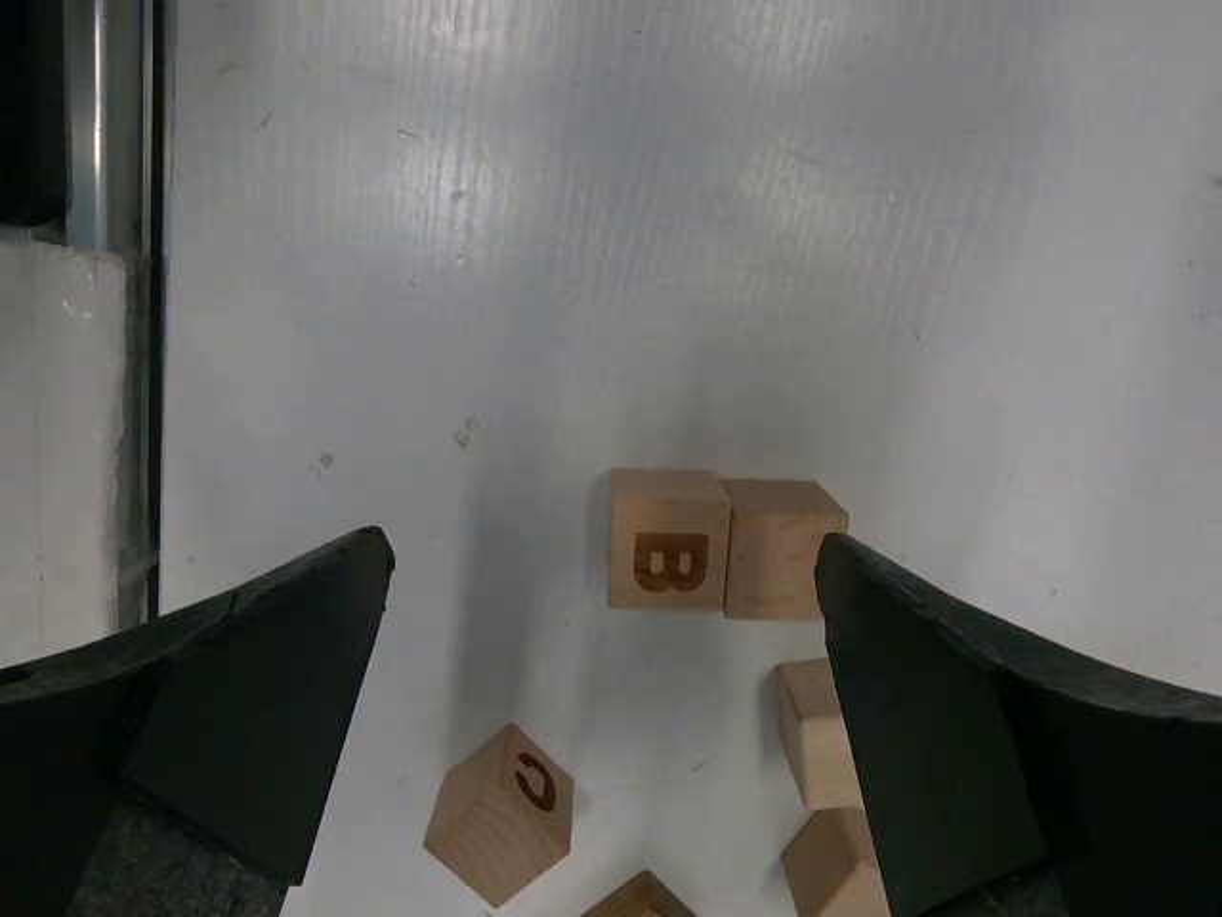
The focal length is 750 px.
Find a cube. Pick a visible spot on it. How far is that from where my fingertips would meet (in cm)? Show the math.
Where the fingertips would meet: at (599, 548), depth ≈ 14.9 cm
Cube: at (783, 520), depth ≈ 18.7 cm
Ahead = object depth − fingertip depth = 18.7 − 14.9 = 3.8 cm
Right of the fingertips ≈ 4.4 cm
Down from the fingertips ≈ -0.2 cm
Distance = √(ahead² + right² + down²) = √(3.8² + 4.4² + (-0.2)²) = 5.8 cm
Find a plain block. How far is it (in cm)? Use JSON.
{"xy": [812, 725], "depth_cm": 20.1}
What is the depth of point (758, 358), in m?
0.206
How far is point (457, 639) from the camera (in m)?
0.225
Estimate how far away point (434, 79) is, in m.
0.188
